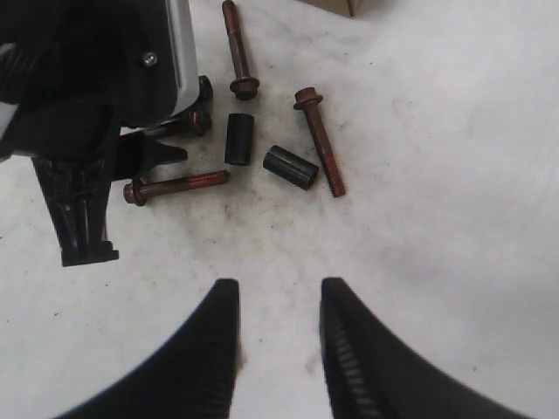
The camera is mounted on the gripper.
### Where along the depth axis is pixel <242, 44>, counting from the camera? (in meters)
0.30m, roughly.

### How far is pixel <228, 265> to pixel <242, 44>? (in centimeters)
About 16cm, straight-line.

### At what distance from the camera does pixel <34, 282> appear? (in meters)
Approximately 0.33m.

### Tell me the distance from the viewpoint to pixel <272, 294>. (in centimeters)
Maybe 29cm.

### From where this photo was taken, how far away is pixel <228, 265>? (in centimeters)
Pixel <228, 265> sits about 30cm away.

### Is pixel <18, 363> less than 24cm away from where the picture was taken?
no

